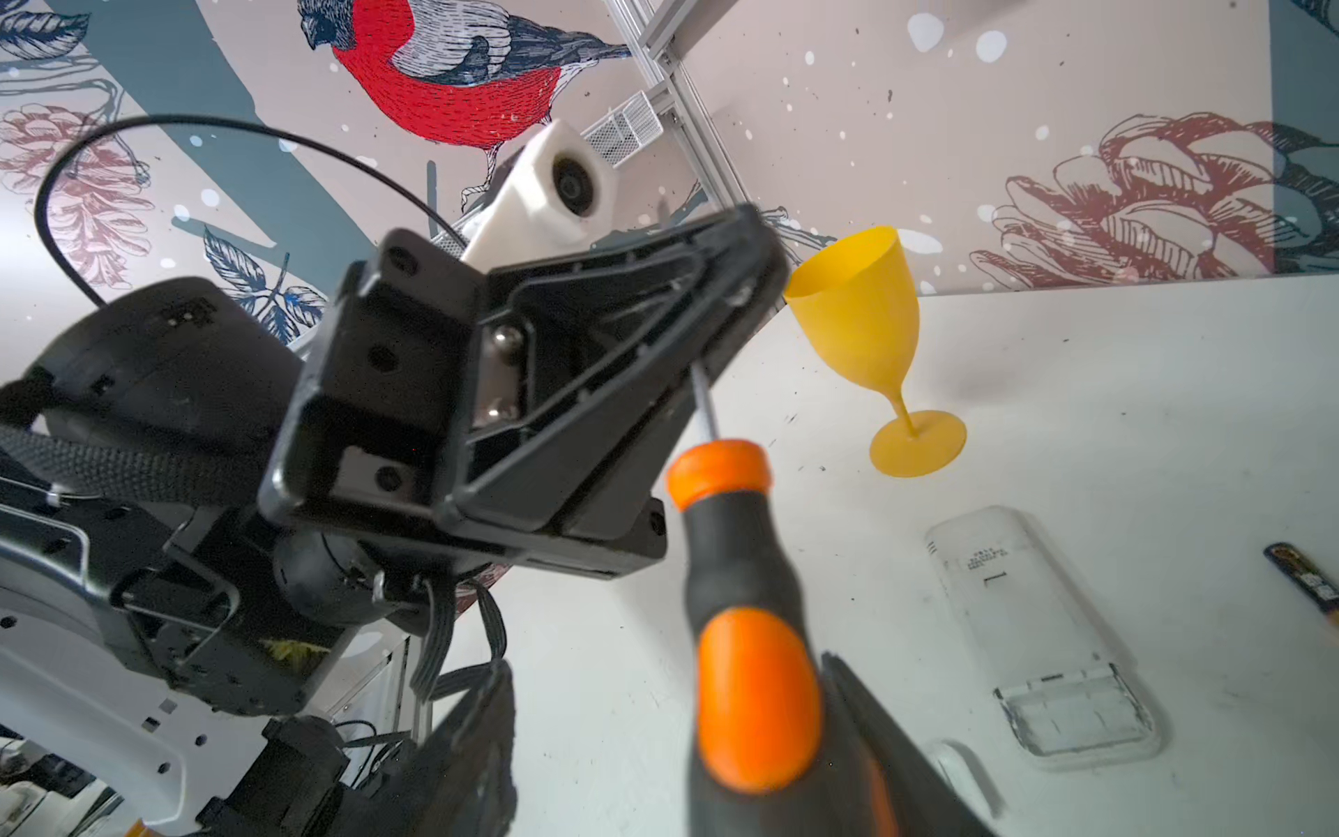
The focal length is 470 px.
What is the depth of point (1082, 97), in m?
0.376
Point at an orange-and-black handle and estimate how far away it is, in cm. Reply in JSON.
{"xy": [783, 774], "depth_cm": 5.6}
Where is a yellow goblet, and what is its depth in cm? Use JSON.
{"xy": [853, 300], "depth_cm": 30.9}
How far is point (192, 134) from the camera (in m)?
0.517
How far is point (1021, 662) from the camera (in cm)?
23.1
